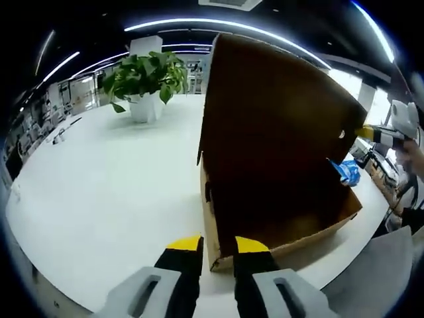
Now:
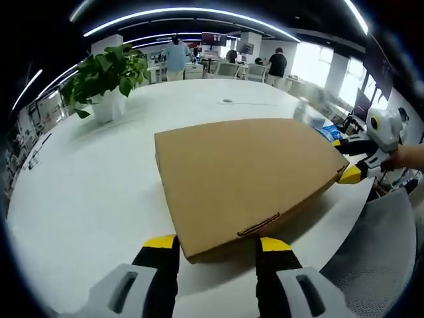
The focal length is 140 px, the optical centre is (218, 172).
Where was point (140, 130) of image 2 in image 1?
[175, 138]
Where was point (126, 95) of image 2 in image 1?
[165, 102]
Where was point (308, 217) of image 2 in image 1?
[317, 246]
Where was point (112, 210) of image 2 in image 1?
[138, 207]
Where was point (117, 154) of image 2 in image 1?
[150, 157]
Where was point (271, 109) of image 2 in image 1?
hidden
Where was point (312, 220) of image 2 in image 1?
[320, 249]
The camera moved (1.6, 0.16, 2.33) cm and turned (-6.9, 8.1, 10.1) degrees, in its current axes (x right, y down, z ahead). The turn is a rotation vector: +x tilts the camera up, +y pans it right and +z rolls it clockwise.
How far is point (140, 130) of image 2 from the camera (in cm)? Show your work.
Match in image 1: (175, 138)
Lens distortion: too large to triangulate
Depth by eye ≈ 34.1 cm
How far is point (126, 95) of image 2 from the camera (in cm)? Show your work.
Match in image 1: (165, 102)
Lens distortion: too large to triangulate
Depth by eye ≈ 31.6 cm
